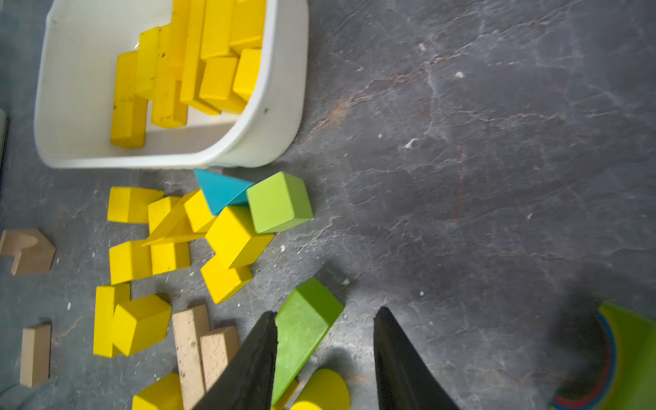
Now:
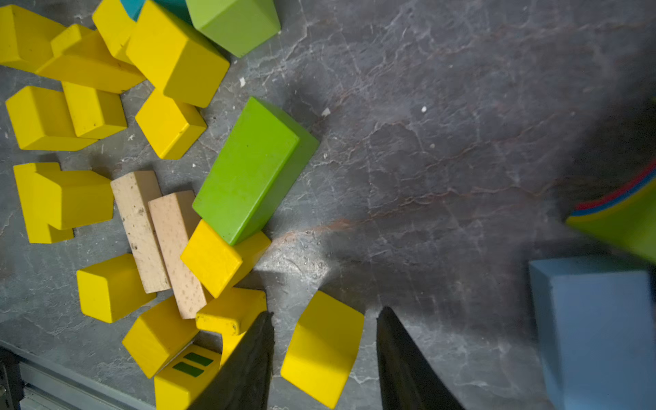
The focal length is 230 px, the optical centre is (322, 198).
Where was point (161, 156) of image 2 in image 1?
[216, 301]
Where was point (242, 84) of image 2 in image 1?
[282, 250]
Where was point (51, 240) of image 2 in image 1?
[111, 355]
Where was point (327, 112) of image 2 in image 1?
[347, 282]
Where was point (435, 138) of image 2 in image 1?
[433, 318]
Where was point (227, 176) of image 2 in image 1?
hidden
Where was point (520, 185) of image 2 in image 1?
[506, 369]
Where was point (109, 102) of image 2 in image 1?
[181, 250]
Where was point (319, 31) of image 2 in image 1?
[341, 223]
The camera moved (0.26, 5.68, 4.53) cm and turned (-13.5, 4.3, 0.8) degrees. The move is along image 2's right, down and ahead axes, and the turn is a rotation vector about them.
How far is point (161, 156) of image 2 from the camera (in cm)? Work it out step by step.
Same point in image 1: (216, 301)
Lens distortion: small, but non-square pixels can throw off triangulation
Depth by eye ≈ 13.8 cm
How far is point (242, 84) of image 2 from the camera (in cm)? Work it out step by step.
Same point in image 1: (282, 250)
Lens distortion: small, but non-square pixels can throw off triangulation
Depth by eye ≈ 13.2 cm
